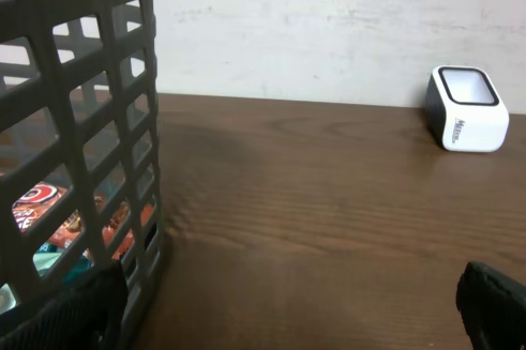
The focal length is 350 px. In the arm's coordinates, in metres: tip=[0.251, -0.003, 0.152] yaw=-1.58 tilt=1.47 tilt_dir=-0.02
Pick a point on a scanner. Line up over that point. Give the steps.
Scanner: pixel (468, 109)
Going straight down, the gripper lands: below the image
Offset right in the image ≈ 0.238 m
Offset up in the image ≈ 0.354 m
Image right, in the arm's axes = (cos(yaw), sin(yaw)) = (cos(-1.58), sin(-1.58)) = (-0.009, -1.000)
Image up, in the arm's axes = (-sin(yaw), cos(yaw)) = (1.000, -0.009)
Move = offset right · image right + offset up · image up = 0.238 · (-0.009, -1.000) + 0.354 · (1.000, -0.009) = (0.352, -0.241) m
New position = tip + move = (0.251, -0.003) + (0.352, -0.241) = (0.603, -0.244) m
Distance to move = √(0.352² + (-0.241)²) = 0.427 m
Lined up already (within 0.02 m)? 0.427 ≥ 0.02, so no
